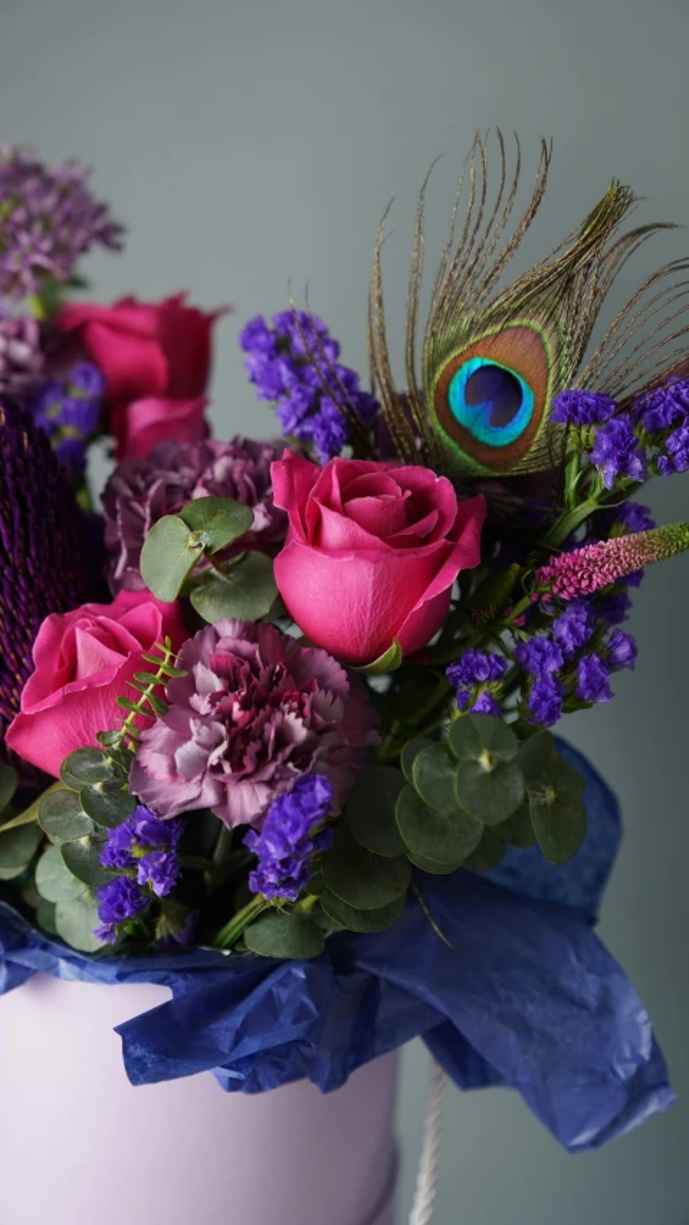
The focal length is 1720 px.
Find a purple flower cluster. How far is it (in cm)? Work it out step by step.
Pixel: (180, 488)
Edges: (105, 522), (278, 457)
Apparent size = sqrt((278 - 105)^2 + (522 - 457)^2) = 185 px
True size ≈ 5.5 cm
Depth = focal length * true size / apparent size = 1720 * 5.5 / 185 = 51.1 cm
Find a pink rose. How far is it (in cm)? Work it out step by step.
Pixel: (371, 552)
Edges: (274, 463), (443, 618)
Apparent size = sqrt((443 - 274)^2 + (618 - 463)^2) = 229 px
True size ≈ 6.1 cm
Depth = focal length * true size / apparent size = 1720 * 6.1 / 229 = 45.8 cm
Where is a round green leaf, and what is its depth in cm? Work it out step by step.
Pixel: (376, 810)
Edges: (374, 767), (377, 854)
Apparent size = sqrt((377 - 374)^2 + (854 - 767)^2) = 87 px
True size ≈ 2.4 cm
Depth = focal length * true size / apparent size = 1720 * 2.4 / 87 = 47.4 cm
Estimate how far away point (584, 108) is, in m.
0.624
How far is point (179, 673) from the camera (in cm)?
44.8
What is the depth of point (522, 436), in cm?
48.2
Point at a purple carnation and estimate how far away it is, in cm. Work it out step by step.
Pixel: (252, 725)
Edges: (131, 771), (358, 685)
Apparent size = sqrt((358 - 131)^2 + (771 - 685)^2) = 243 px
True size ≈ 6.2 cm
Depth = focal length * true size / apparent size = 1720 * 6.2 / 243 = 43.9 cm
